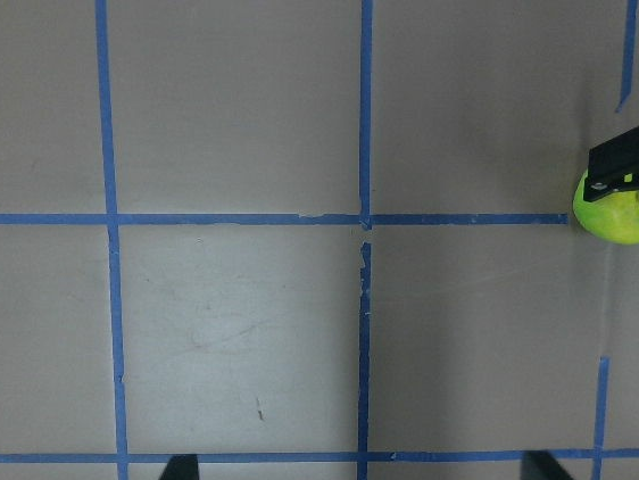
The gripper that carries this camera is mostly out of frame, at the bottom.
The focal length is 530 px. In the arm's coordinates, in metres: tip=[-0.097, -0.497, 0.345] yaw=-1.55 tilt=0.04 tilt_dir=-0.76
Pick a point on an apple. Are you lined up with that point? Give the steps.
Apple: at (627, 216)
Where the gripper would land: (321, 303)
Offset right in the image ≈ 0.255 m
Offset up in the image ≈ 0.076 m
Image right, in the arm's axes = (cos(yaw), sin(yaw)) = (cos(-1.55), sin(-1.55)) = (0.021, -1.000)
Image up, in the arm's axes = (-sin(yaw), cos(yaw)) = (1.000, 0.021)
Move = offset right × image right + offset up × image up = 0.255 × (0.021, -1.000) + 0.076 × (1.000, 0.021) = (0.081, -0.253) m
Goal = tip + move = (-0.097, -0.497) + (0.081, -0.253) = (-0.016, -0.750) m
Length of the move = √(0.081² + (-0.253)²) = 0.266 m
Lined up (within 0.02 m)? 0.266 ≥ 0.02, so no
